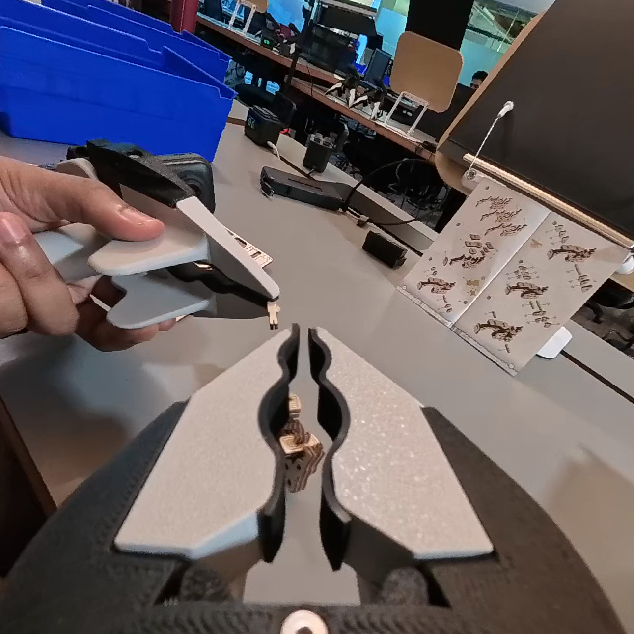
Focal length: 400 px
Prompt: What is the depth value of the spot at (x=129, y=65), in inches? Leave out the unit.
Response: 19.2

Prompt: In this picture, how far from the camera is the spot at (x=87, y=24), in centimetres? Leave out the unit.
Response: 61.3

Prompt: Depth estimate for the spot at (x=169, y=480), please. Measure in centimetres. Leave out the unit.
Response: 7.1

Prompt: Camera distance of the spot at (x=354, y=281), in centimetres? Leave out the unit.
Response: 48.8

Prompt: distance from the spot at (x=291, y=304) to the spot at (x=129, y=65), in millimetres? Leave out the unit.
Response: 348

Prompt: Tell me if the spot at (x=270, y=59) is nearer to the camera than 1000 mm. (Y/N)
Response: N

